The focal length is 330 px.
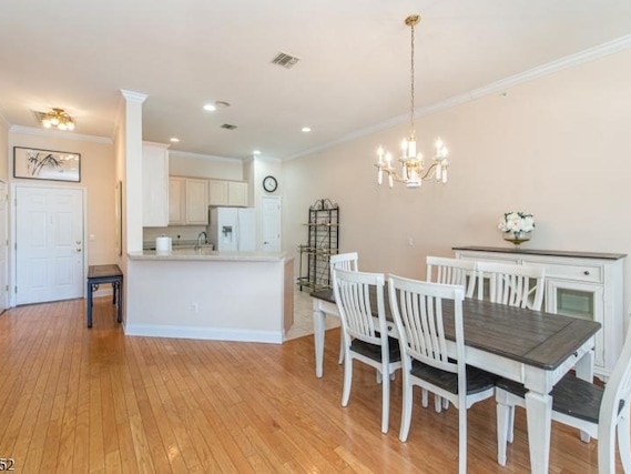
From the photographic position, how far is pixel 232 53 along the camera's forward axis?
2909mm

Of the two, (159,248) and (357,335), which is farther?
(159,248)

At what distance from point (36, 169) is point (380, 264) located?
5.60 m

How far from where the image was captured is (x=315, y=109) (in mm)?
4301

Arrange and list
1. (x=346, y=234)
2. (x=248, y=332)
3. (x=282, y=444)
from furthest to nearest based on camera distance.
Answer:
(x=346, y=234)
(x=248, y=332)
(x=282, y=444)

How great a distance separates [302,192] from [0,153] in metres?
4.68

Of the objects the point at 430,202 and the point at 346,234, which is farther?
the point at 346,234

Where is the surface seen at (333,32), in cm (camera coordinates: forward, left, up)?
(261, -14, 160)

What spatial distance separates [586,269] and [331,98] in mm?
3022

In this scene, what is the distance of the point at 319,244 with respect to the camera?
6.39m

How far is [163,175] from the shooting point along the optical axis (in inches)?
183

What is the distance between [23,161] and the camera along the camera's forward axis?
506 cm

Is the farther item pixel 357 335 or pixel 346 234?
pixel 346 234

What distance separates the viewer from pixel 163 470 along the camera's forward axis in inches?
69.9

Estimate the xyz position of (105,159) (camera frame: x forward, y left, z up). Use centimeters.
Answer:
(572, 366, 136)

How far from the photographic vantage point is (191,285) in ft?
12.5

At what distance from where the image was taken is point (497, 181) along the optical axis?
367 centimetres

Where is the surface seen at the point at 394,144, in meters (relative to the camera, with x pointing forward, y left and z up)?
(4.75, -1.11, 1.31)

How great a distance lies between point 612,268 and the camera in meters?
2.65

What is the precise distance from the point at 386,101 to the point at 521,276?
2.57m

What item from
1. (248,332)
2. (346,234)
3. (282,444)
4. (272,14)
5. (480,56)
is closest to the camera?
(282,444)

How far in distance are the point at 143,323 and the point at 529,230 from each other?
4246 millimetres

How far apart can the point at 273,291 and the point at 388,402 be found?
1903 millimetres
